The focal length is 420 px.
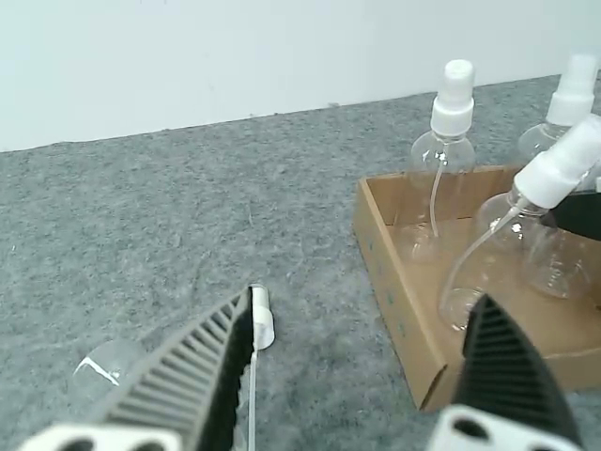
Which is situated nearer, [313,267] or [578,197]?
[578,197]

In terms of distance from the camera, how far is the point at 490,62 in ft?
1.84

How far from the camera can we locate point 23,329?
0.937 ft

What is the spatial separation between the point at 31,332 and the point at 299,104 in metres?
0.37

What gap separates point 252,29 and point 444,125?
0.28 metres

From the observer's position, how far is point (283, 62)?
1.575 feet

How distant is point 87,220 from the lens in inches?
14.62

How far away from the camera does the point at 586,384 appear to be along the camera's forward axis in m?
0.24

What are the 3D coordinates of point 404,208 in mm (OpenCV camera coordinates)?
(81, -16, 329)

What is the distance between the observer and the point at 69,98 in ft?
1.46

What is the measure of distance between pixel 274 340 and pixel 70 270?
6.78 inches

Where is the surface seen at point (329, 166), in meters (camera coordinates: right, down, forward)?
(0.030, -0.063, 0.430)

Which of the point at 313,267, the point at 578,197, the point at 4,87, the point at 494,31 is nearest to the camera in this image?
the point at 578,197

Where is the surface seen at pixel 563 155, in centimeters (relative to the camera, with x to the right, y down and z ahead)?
(11.6, -3.2, 18.7)

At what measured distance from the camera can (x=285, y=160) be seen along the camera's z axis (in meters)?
0.44

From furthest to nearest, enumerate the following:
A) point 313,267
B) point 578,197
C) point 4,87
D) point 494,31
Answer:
point 494,31 → point 4,87 → point 313,267 → point 578,197

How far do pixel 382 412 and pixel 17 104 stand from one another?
451mm

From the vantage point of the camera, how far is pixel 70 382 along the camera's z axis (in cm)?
25.5

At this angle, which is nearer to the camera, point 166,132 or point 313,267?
point 313,267

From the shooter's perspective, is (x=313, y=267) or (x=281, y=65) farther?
(x=281, y=65)

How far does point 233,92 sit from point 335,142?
0.13 m

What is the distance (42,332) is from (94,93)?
271mm

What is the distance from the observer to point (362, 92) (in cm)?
53.5
